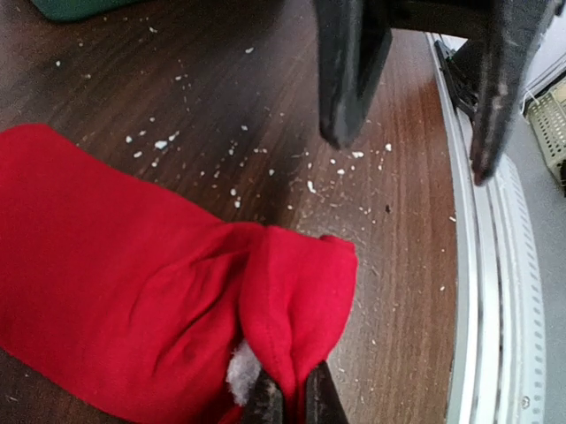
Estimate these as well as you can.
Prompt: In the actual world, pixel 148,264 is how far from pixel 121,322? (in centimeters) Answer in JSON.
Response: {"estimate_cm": 2.3}

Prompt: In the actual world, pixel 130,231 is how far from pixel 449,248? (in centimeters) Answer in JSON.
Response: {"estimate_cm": 18.0}

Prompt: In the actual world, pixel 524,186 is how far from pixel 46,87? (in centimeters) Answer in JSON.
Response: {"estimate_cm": 45.5}

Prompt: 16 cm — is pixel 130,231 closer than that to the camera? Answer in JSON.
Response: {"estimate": true}

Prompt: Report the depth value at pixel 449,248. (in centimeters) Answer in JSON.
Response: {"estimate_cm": 17.5}

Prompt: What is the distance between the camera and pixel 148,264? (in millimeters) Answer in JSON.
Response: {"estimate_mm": 95}

